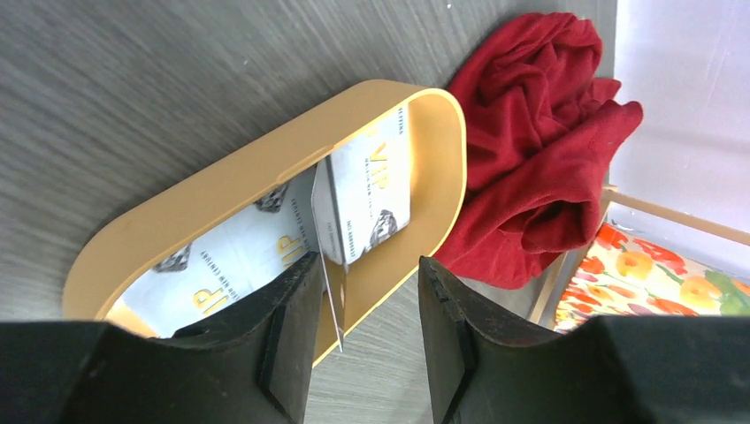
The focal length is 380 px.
What's the sideways correction so the jaws line up with the tan oval tray at pixel <222, 168>? A rough figure will do. left by 6 cm
